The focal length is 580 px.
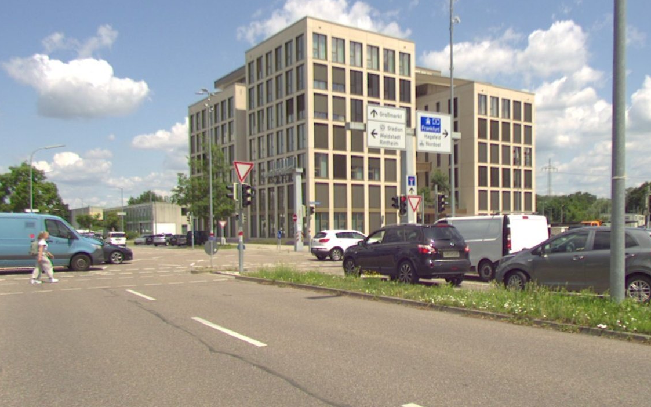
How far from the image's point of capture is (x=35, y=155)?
5347 cm

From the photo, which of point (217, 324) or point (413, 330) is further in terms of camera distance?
point (217, 324)

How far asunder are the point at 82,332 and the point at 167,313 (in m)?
2.23

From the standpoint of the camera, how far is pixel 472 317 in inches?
353

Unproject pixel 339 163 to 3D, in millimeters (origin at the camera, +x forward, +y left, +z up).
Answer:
(72692, -1879, 4827)

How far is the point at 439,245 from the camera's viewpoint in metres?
14.3

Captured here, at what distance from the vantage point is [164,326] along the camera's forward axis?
9687 mm

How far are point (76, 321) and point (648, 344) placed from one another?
897 centimetres

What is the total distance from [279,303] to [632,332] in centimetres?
737

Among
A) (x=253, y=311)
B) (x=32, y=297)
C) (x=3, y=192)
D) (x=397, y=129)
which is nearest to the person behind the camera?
(x=253, y=311)

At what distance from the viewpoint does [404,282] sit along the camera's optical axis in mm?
14705

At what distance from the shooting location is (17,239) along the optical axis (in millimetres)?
22645

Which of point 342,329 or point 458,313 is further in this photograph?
point 458,313

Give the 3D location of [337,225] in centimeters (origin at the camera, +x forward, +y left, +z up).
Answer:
(7217, -156, -276)

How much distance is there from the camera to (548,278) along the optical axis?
11446 mm

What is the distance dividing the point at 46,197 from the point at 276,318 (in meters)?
51.6

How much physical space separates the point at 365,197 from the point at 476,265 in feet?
191

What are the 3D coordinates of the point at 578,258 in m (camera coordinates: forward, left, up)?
(11.02, -4.97, -1.05)

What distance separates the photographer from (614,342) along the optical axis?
22.2ft

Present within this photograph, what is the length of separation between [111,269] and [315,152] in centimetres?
4405

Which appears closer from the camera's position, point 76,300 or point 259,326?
point 259,326

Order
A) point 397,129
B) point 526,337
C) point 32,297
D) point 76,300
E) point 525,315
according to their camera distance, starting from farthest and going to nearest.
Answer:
point 397,129 → point 32,297 → point 76,300 → point 525,315 → point 526,337

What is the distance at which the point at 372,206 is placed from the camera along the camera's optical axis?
75.4m
